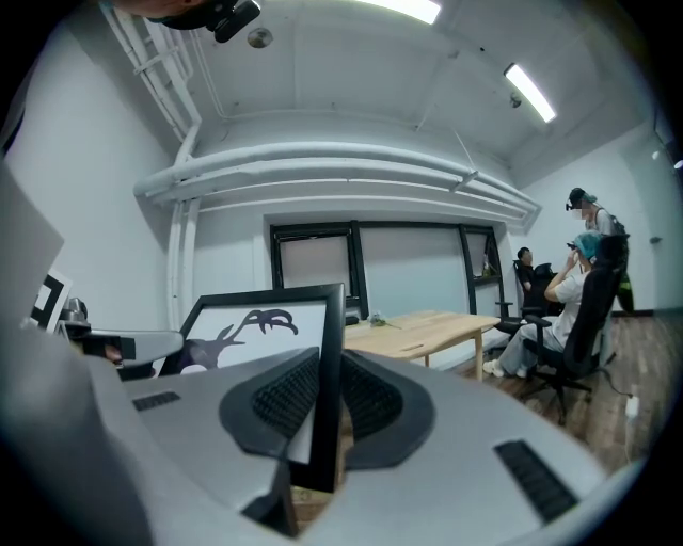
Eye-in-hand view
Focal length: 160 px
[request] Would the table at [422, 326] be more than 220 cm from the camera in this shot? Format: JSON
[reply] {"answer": false}
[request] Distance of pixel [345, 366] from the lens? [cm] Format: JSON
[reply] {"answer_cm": 10.1}
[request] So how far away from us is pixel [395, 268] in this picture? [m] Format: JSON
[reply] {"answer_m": 1.882}
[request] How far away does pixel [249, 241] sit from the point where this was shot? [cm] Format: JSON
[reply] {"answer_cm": 133.2}
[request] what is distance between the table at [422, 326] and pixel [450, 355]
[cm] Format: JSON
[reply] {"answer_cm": 130.5}
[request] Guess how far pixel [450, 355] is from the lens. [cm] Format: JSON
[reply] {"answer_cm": 162.5}
